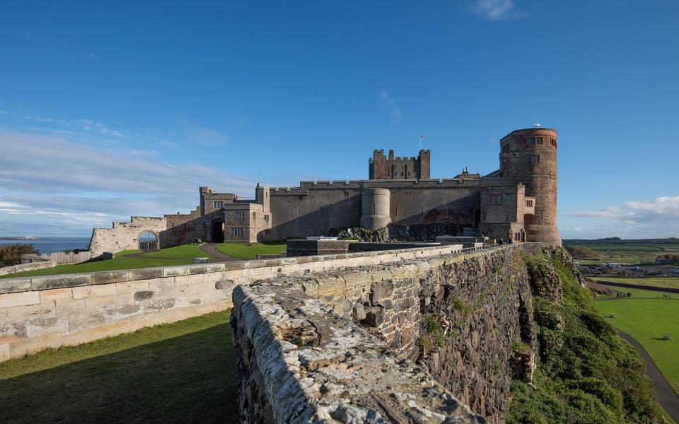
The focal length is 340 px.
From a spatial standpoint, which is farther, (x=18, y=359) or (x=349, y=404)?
(x=18, y=359)

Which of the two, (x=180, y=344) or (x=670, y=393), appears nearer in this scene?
(x=180, y=344)

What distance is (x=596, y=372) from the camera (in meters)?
17.7

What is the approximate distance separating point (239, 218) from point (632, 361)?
134 feet

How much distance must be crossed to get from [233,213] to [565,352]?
38576mm

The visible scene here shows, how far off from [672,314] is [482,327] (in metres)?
44.5

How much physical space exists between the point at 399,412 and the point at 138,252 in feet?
149

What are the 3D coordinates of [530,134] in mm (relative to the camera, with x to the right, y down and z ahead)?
(23667, -9616, 41844)

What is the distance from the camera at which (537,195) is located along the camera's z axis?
42.1 m

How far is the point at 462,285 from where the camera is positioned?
36.4 ft

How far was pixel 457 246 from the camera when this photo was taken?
18.2m

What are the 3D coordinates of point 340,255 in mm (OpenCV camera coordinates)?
(36, 1489, 11539)

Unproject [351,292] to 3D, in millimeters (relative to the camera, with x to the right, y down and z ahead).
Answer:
(200, 1372, 5762)

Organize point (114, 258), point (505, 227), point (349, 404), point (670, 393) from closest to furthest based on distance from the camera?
1. point (349, 404)
2. point (670, 393)
3. point (114, 258)
4. point (505, 227)

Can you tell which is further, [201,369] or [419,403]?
[201,369]

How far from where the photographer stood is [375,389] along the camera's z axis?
199cm

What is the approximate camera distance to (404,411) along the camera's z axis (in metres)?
1.79

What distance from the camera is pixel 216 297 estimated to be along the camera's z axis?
8141mm

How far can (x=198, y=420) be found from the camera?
396cm

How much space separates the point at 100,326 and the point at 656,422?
23.5 m

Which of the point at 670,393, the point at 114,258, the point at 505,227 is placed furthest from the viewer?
the point at 505,227

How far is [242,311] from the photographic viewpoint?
3.92m

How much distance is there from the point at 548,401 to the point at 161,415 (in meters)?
15.7
